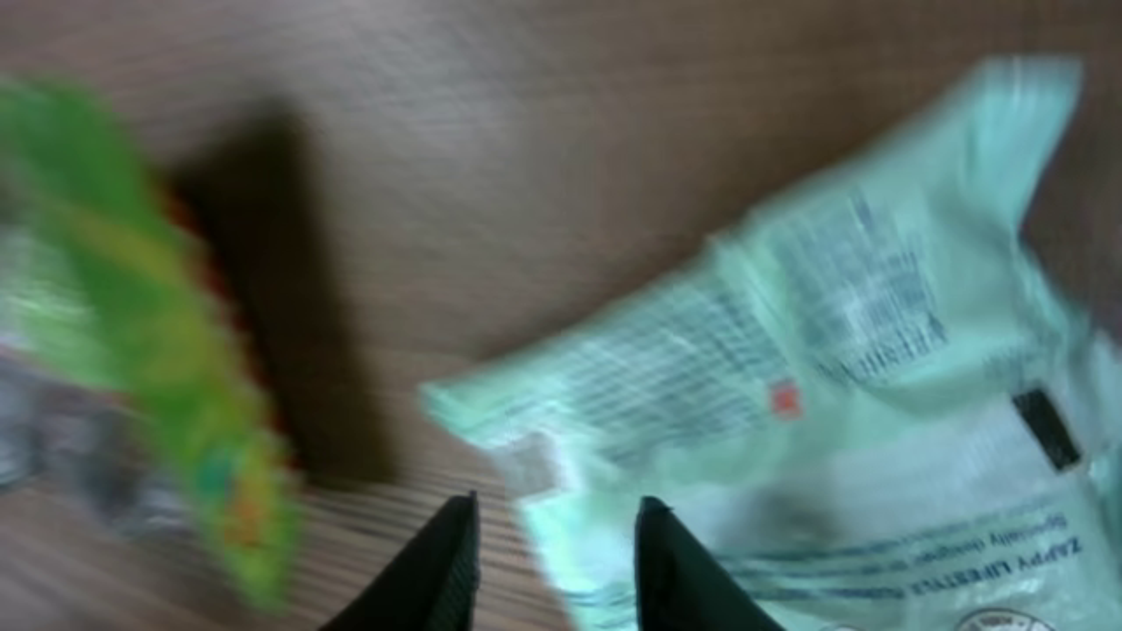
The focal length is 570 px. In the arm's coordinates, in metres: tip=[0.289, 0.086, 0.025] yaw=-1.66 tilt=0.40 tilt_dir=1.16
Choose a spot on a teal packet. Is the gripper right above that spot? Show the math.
Teal packet: pixel (784, 393)
Where the gripper would land: (620, 418)
Gap right in the picture ≈ 0.034 m
Gap up in the picture ≈ 0.012 m
Picture right, in the arm's axes = (cos(yaw), sin(yaw)) = (cos(-1.66), sin(-1.66)) = (-0.089, -0.996)
Picture up, in the arm's axes = (-sin(yaw), cos(yaw)) = (0.996, -0.089)
Move = gap right · picture right + gap up · picture up = 0.034 · (-0.089, -0.996) + 0.012 · (0.996, -0.089) = (0.009, -0.035) m
Goal = tip + move = (0.289, 0.086) + (0.009, -0.035) = (0.298, 0.051) m
Distance to move = √(0.009² + (-0.035)²) = 0.036 m
Lined up (within 0.02 m)? 0.036 ≥ 0.02, so no
